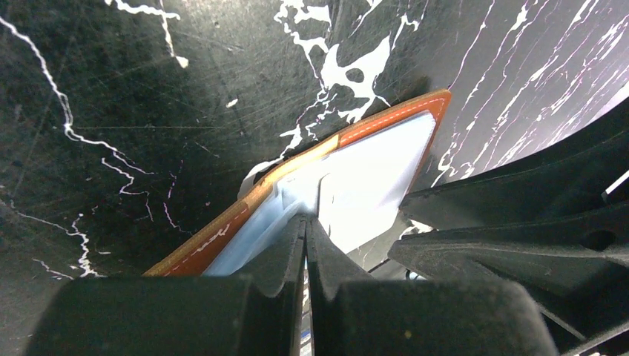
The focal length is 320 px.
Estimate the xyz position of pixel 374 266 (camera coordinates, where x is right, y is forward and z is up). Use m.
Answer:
(0.064, 0.312, -0.083)

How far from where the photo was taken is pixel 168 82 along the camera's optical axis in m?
0.071

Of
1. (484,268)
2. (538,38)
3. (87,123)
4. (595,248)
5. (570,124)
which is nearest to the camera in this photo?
(87,123)

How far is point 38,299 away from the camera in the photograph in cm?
9.4

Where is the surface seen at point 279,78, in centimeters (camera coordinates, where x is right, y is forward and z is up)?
(-0.8, 8.8, 2.8)

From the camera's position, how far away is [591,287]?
125 mm

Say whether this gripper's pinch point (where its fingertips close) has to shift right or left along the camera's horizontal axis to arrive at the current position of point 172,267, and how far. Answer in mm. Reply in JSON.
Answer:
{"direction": "left", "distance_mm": 44}

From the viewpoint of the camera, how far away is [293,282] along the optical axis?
7.3 centimetres

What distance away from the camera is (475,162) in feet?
0.873

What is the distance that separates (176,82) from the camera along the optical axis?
7.2 centimetres

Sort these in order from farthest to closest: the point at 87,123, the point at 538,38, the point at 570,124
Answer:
the point at 570,124 > the point at 538,38 > the point at 87,123

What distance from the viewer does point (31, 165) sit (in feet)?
0.218

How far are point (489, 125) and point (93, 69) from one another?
230 millimetres

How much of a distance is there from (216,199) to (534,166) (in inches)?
5.63

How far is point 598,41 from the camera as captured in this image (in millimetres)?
226

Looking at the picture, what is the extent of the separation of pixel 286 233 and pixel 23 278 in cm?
7.5

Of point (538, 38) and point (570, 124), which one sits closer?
point (538, 38)

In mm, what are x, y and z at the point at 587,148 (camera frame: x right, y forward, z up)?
(119, 135, 14)

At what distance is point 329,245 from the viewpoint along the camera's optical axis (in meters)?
0.102

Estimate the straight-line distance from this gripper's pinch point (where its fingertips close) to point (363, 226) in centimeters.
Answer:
5.1

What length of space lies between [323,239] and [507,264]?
0.082 meters

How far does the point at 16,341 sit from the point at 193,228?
0.064 meters

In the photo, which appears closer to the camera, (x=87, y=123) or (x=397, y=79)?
(x=87, y=123)

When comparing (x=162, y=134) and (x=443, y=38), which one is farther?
(x=443, y=38)

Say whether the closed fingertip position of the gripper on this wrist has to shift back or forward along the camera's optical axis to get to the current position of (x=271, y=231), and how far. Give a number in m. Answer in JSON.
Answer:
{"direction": "back", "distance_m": 0.023}

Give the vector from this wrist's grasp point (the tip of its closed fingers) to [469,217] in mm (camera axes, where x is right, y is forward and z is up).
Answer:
(90, 24, -2)

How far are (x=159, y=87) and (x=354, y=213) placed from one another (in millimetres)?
118
